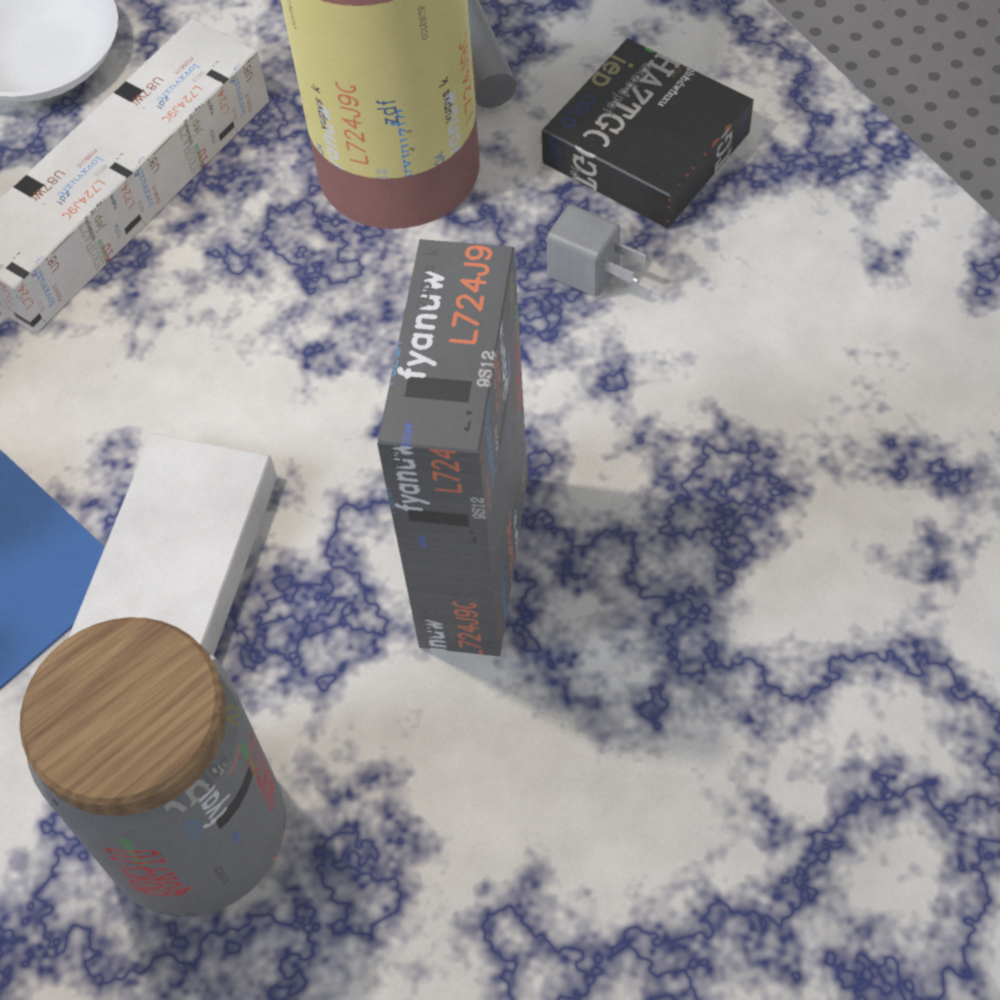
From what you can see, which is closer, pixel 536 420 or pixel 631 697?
pixel 631 697

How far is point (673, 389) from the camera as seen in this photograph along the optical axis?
0.808 meters

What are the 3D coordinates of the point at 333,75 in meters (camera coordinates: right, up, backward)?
(-0.079, 0.200, -0.775)

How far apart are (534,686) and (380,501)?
0.121m

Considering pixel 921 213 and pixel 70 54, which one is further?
pixel 70 54

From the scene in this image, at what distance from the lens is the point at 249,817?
25.26 inches

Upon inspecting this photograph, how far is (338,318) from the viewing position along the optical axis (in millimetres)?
839

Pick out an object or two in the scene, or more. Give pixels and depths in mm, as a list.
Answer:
- plug (588,251): 810 mm

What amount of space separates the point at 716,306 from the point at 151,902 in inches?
15.68

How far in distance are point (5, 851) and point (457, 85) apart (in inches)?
16.31

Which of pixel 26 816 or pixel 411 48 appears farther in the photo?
pixel 411 48

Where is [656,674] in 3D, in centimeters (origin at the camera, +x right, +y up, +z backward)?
(7.0, -7.8, -73.3)

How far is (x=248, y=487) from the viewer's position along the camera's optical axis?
0.766 m

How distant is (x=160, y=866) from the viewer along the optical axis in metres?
0.624

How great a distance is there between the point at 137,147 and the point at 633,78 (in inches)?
10.37

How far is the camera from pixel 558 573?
76.0 cm

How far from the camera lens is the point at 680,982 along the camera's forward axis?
665 mm

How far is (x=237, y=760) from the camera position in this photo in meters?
0.608
